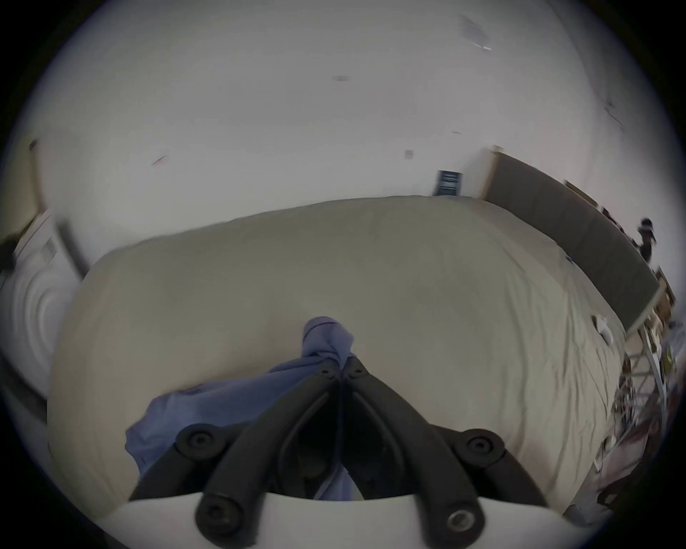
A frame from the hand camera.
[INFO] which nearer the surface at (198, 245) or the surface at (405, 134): The surface at (198, 245).
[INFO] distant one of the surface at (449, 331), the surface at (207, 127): The surface at (207, 127).
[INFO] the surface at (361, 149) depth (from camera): 67.5cm.
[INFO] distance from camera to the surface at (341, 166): 69.6cm.
